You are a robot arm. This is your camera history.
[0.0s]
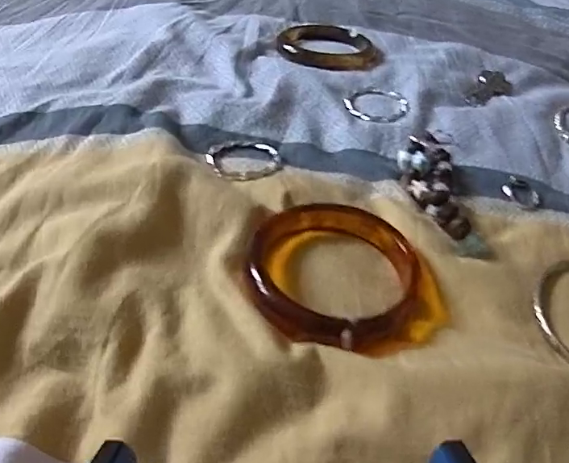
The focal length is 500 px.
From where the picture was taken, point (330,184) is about twenty-five centimetres away.
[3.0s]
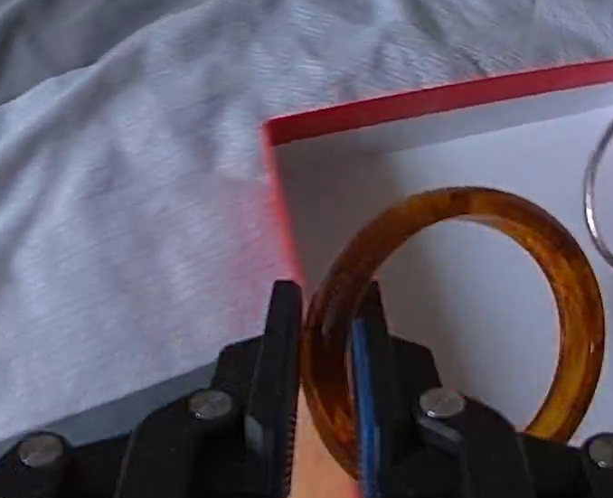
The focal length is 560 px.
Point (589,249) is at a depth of twenty-three centimetres.
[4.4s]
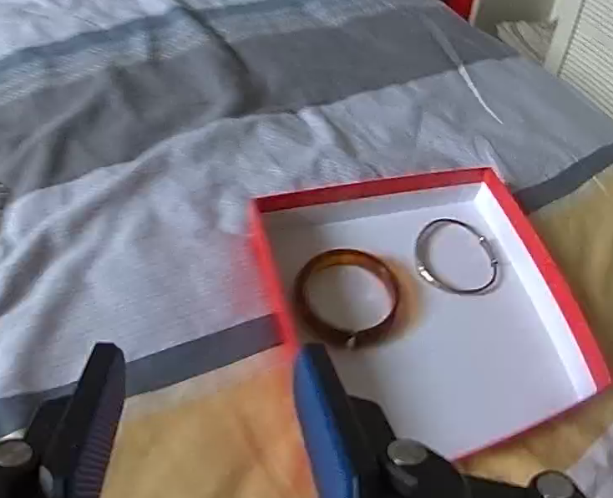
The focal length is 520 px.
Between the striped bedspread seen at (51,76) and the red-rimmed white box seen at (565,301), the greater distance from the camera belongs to the striped bedspread.
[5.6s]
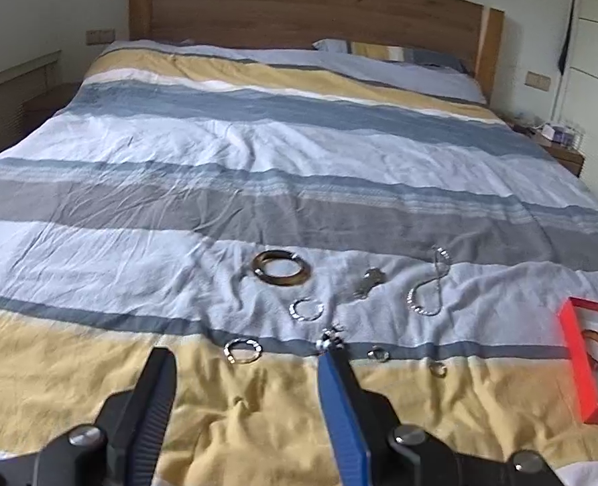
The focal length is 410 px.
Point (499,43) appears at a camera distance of one hundred seventy-four centimetres.
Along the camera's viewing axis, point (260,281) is fifty-four centimetres out.
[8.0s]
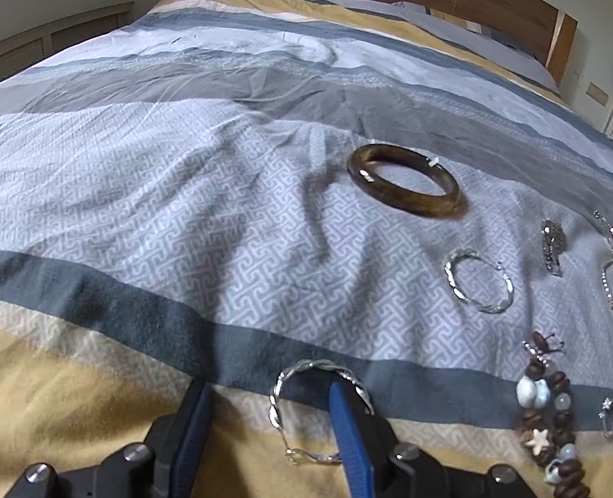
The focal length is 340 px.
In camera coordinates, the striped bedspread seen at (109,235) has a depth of thirteen centimetres.
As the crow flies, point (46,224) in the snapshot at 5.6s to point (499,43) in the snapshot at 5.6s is two hundred ten centimetres.
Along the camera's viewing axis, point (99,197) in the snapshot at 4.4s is thirty-seven centimetres out.
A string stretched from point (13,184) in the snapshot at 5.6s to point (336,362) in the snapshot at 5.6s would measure eighty-two centimetres.
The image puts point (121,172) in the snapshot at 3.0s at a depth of twenty-four centimetres.
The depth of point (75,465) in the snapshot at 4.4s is seven centimetres.
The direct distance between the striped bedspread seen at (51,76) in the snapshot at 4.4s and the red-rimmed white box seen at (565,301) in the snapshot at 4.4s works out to fifty-three centimetres.
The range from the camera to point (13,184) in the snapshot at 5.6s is sixty-seven centimetres.
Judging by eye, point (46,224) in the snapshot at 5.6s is fifty-seven centimetres from the camera.
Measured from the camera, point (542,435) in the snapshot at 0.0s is fifteen centimetres away.
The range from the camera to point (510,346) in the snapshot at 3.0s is twenty-one centimetres.
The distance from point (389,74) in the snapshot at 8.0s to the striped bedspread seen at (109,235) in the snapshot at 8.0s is forty-six centimetres.
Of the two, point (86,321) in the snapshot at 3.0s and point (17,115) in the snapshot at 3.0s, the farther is point (17,115) in the snapshot at 3.0s.
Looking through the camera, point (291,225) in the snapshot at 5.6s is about sixty-six centimetres away.
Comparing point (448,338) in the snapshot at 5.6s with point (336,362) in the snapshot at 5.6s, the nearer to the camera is point (336,362) in the snapshot at 5.6s.
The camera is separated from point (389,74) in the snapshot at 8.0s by forty-five centimetres.
